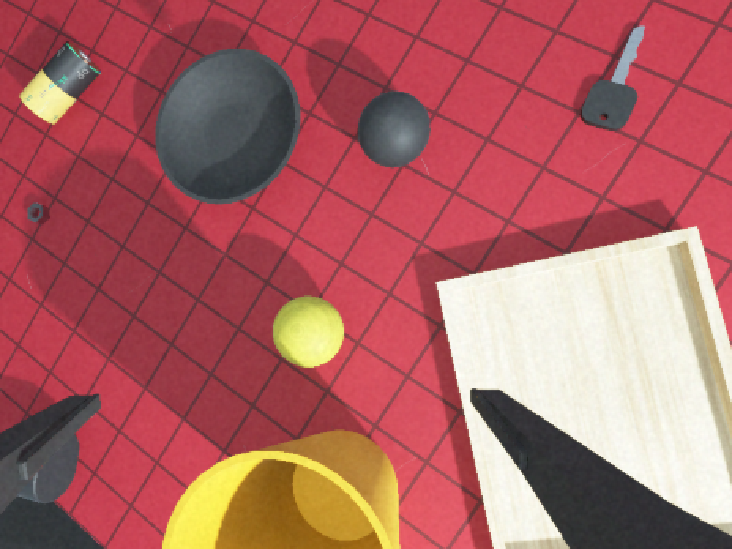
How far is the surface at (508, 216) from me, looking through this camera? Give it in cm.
27.6 cm.

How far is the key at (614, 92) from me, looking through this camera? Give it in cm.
27.0 cm.

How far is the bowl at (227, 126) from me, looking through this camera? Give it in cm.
30.9 cm.

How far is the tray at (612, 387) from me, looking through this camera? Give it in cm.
25.3 cm.

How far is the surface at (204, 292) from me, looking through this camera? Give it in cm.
30.3 cm.

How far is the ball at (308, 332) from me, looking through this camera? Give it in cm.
24.8 cm.

